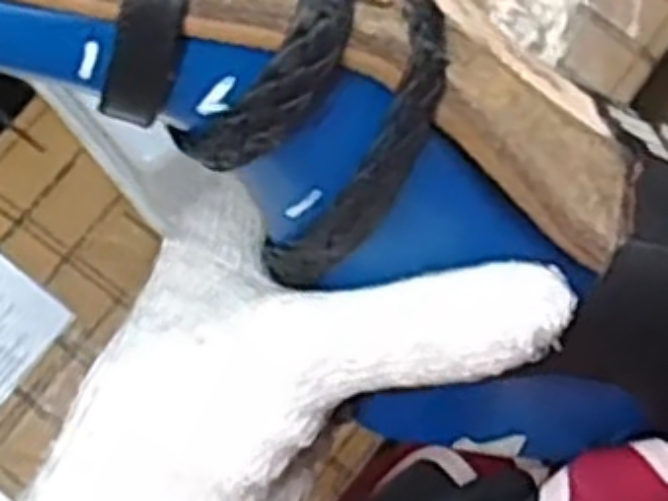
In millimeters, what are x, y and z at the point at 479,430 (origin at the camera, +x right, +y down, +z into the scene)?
(39, 48, 337)

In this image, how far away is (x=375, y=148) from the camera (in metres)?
0.25

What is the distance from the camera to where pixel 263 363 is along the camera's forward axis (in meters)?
0.27

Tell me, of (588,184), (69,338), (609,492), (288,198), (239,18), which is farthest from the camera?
(69,338)

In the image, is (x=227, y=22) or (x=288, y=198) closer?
(x=227, y=22)

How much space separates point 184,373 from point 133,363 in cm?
1.4

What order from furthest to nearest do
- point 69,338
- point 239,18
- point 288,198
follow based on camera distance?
point 69,338 > point 288,198 > point 239,18

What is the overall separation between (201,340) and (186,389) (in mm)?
11

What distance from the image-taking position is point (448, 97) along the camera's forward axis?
25.7 centimetres

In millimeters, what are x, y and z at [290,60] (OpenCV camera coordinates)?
(-8, -36, 229)

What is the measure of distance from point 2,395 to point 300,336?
13.41 inches

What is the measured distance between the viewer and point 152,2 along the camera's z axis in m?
0.22

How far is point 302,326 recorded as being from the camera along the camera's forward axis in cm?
27.5

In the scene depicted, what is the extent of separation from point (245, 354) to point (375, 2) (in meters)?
0.08

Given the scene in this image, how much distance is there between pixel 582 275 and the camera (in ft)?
0.96

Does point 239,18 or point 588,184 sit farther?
point 588,184

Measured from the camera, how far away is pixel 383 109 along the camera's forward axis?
0.812 feet

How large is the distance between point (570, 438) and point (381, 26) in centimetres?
14.8

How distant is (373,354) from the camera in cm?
27.3

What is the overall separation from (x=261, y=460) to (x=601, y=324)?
92 mm

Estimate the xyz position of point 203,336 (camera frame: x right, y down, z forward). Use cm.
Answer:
(-2.9, 1.9, 27.6)

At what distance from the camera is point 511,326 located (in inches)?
10.59
